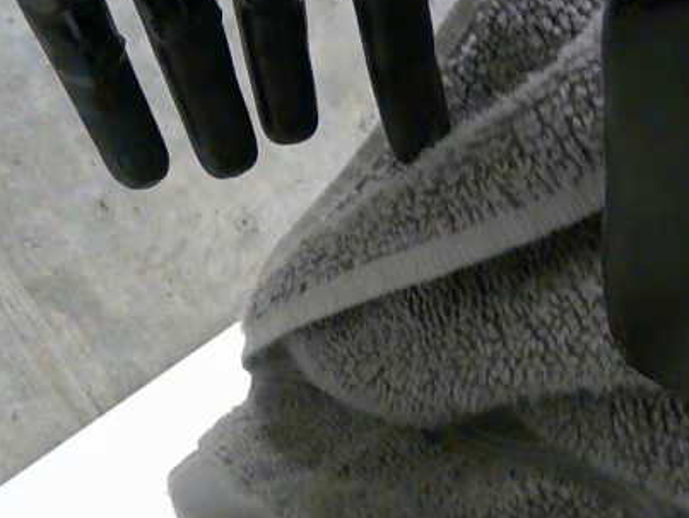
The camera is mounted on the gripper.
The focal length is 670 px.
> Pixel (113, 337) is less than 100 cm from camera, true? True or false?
true
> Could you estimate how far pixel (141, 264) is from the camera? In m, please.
0.604
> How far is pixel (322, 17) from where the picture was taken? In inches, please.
30.3
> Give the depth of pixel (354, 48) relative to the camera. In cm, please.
79.1
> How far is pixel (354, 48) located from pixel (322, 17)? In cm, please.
5.1
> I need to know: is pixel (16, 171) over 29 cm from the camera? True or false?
true
